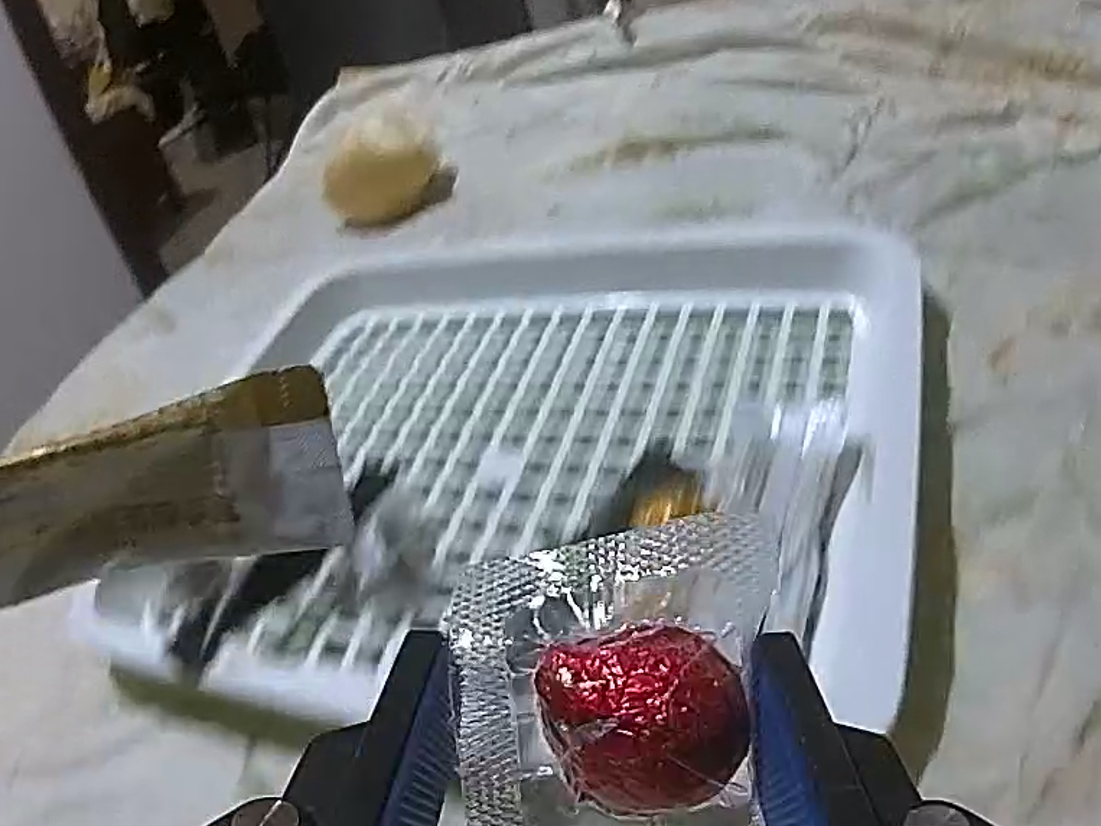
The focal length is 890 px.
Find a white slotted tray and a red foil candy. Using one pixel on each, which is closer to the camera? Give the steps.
White slotted tray: at (505, 379), depth ≈ 39.2 cm
Red foil candy: at (641, 711), depth ≈ 10.3 cm
Compare the depths: 10.3 < 39.2
Closer to the camera: red foil candy
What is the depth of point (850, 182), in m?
0.474
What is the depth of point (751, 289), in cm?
39.0
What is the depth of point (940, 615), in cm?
25.8
